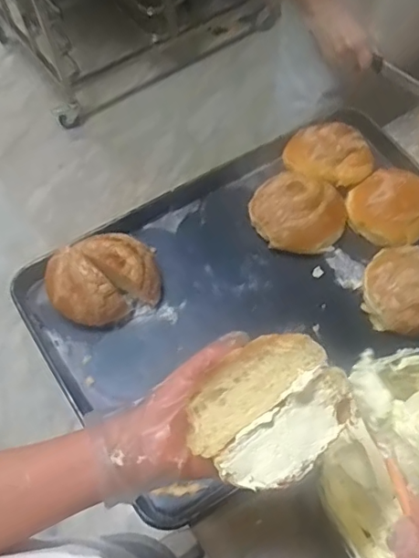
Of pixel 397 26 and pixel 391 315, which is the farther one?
pixel 397 26

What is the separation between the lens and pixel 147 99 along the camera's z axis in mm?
2068

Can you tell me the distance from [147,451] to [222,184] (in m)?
0.504

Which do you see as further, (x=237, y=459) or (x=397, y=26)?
(x=397, y=26)

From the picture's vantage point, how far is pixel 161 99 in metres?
2.085

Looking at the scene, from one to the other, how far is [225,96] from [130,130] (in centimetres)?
40.2

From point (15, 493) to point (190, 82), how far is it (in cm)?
194.8

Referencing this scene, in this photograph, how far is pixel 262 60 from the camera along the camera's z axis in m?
2.145

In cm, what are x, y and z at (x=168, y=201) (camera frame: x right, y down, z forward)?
(-5.7, -10.8, 79.4)

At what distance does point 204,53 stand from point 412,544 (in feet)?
6.852

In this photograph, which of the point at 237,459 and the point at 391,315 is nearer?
the point at 237,459

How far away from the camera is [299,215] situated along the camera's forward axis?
2.370 feet

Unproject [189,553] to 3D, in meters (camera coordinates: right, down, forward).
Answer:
(-0.050, 0.681, 1.201)

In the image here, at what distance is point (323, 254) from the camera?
2.467 feet

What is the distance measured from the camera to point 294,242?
0.738 meters

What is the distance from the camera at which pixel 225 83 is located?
2.132 m

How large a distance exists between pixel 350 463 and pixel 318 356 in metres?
0.218

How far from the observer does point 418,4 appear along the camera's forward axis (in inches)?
36.04

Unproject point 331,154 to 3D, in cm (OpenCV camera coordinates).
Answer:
(18.0, -17.6, 76.9)

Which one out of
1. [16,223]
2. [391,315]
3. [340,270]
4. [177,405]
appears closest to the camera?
[177,405]

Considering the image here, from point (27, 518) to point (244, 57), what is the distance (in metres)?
2.061

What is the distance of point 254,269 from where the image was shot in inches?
29.48

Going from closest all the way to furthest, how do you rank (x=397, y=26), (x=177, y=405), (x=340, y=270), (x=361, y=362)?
(x=361, y=362) → (x=177, y=405) → (x=340, y=270) → (x=397, y=26)
